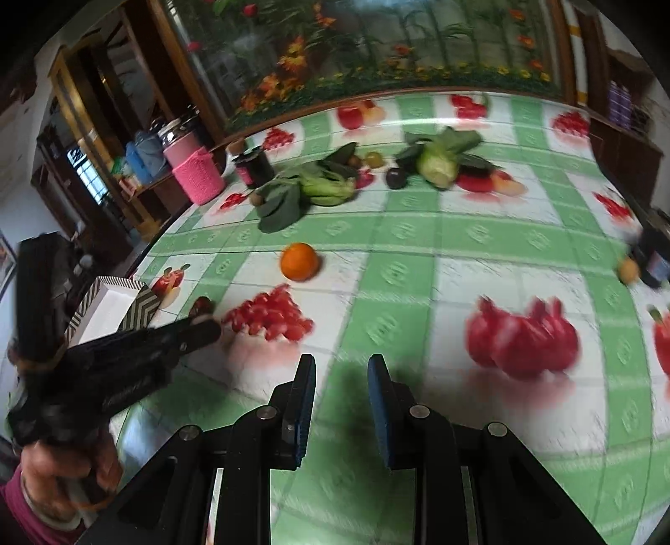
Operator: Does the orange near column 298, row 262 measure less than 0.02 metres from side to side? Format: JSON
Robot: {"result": false}
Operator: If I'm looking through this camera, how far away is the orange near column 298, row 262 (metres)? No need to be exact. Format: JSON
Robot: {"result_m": 0.21}
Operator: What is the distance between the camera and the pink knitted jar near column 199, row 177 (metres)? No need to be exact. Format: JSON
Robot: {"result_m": 0.40}
